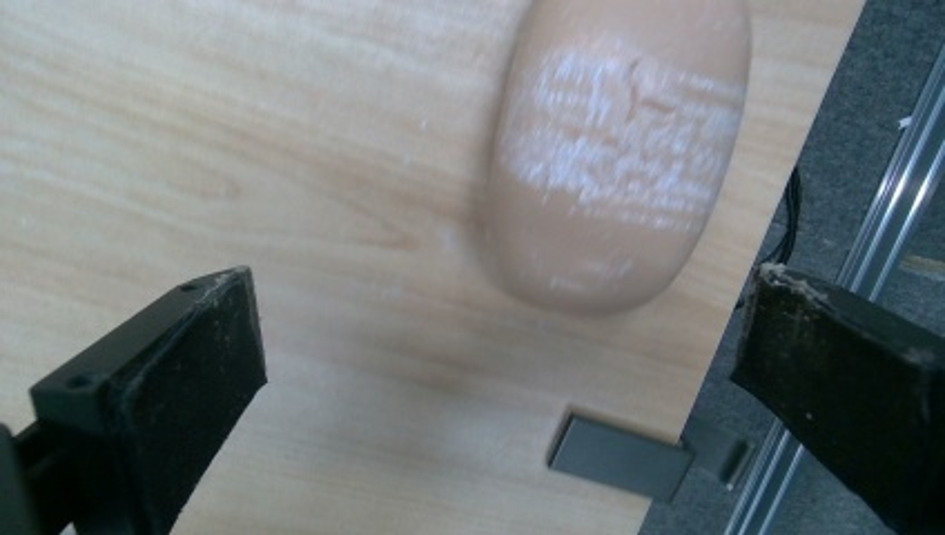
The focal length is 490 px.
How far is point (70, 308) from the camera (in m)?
0.142
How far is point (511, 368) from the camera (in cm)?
15.1
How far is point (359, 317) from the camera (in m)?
0.145
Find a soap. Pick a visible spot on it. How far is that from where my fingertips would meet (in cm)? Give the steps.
Where the fingertips would meet: pixel (510, 295), depth ≈ 11.2 cm
Soap: pixel (618, 157), depth ≈ 11.1 cm
Ahead = object depth - fingertip depth = 11.1 - 11.2 = -0.1 cm
Right of the fingertips ≈ 2.5 cm
Down from the fingertips ≈ -3.2 cm
Total distance = sqrt(ahead^2 + right^2 + down^2) = sqrt((-0.1)^2 + 2.5^2 + (-3.2)^2) = 4.1 cm
